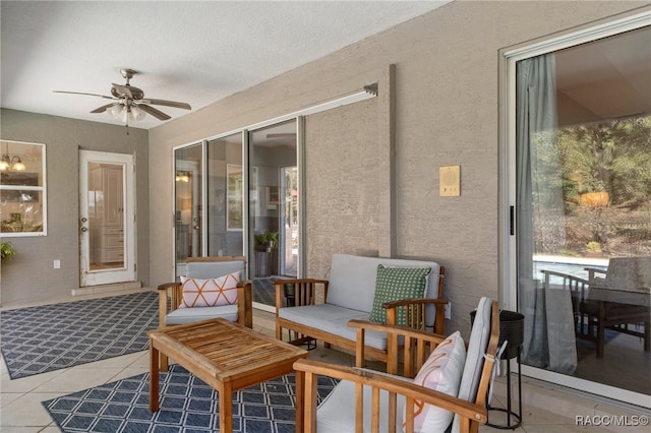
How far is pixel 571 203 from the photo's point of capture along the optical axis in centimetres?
241

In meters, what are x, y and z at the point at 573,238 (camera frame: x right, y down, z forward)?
(1.53, 0.13, 2.41)

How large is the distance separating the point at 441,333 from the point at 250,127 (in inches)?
127

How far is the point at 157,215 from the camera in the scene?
21.4ft

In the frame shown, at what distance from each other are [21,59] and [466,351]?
4.55 metres

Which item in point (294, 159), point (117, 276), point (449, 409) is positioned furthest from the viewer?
point (117, 276)

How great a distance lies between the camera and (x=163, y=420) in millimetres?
2332

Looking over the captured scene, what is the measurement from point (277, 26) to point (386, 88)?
1.02 metres

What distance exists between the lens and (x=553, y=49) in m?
2.45

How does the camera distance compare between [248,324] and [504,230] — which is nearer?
[504,230]

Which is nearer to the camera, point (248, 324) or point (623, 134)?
point (623, 134)

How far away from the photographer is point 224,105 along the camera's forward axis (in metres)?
5.10

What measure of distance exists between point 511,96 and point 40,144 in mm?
6282

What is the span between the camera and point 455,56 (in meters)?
2.83

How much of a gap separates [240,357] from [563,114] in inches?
94.9

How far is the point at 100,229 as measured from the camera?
20.9ft

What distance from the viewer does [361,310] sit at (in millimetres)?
3135

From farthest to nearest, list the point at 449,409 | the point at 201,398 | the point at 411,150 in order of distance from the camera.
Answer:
the point at 411,150 → the point at 201,398 → the point at 449,409

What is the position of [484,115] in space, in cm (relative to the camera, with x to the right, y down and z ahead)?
(109, -70, 268)

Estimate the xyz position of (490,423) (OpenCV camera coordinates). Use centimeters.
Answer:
(96, 120, 227)

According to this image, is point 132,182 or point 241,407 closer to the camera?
point 241,407

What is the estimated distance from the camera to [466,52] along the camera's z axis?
9.10ft

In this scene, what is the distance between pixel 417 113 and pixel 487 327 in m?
2.05
